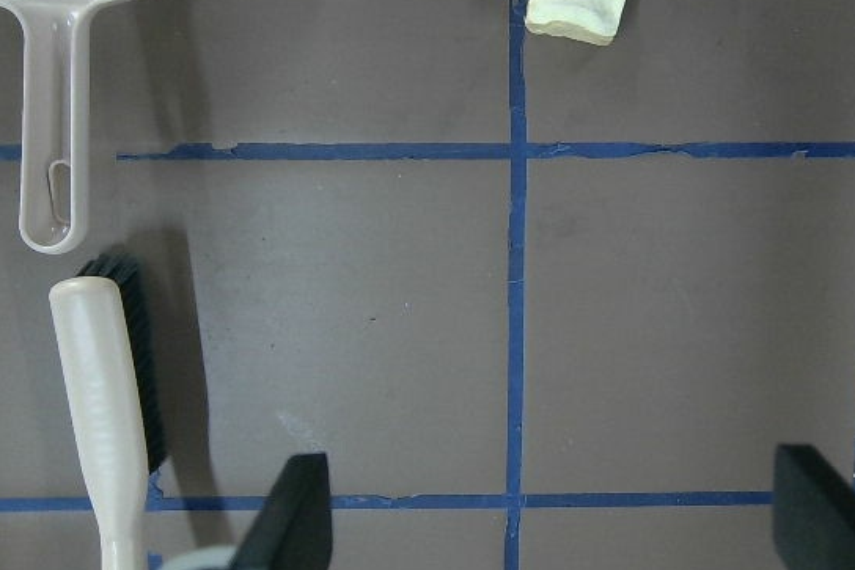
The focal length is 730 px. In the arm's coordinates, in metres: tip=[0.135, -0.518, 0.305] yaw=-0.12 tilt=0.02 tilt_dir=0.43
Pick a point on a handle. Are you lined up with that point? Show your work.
Handle: pixel (91, 336)
Going straight down, the gripper lands at: (502, 245)
Gap right in the image ≈ -0.235 m
Gap up in the image ≈ -0.038 m
Image right, in the arm's axes = (cos(yaw), sin(yaw)) = (cos(-0.12), sin(-0.12)) = (0.993, -0.120)
Image up, in the arm's axes = (-sin(yaw), cos(yaw)) = (0.120, 0.993)
Move = gap right × image right + gap up × image up = -0.235 × (0.993, -0.120) + (-0.038) × (0.120, 0.993) = (-0.238, -0.010) m
Goal = tip + move = (0.135, -0.518) + (-0.238, -0.010) = (-0.103, -0.528) m
Length of the move = √((-0.238)² + (-0.010)²) = 0.238 m
Lined up (within 0.02 m)? 0.238 ≥ 0.02, so no
